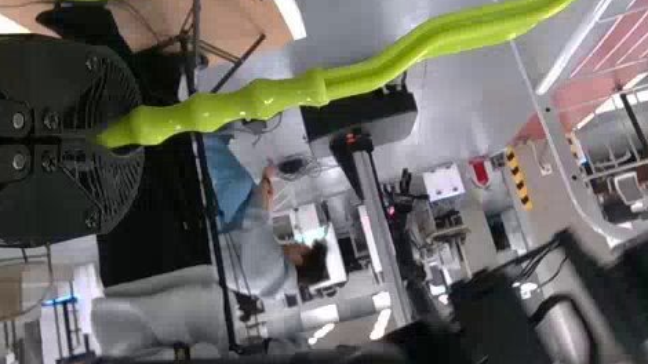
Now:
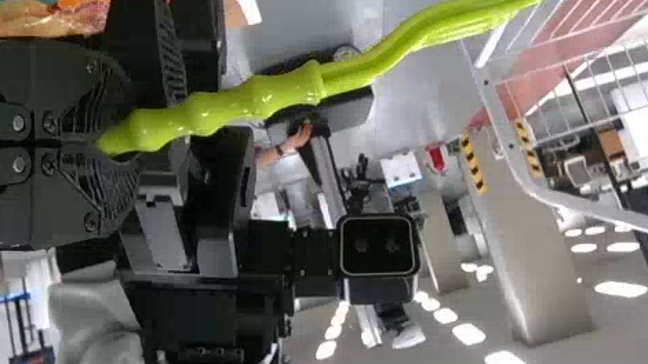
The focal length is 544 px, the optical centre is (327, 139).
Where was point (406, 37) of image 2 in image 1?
moved
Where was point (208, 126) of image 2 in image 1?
moved
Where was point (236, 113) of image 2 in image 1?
moved
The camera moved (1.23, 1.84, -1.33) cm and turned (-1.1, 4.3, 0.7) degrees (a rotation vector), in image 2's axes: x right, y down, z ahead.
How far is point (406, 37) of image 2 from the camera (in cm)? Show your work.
Same point in image 1: it moved, so can't triangulate
Depth by eye ≈ 17.2 cm
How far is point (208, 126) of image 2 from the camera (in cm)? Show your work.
Same point in image 1: it moved, so can't triangulate
Depth by eye ≈ 16.1 cm
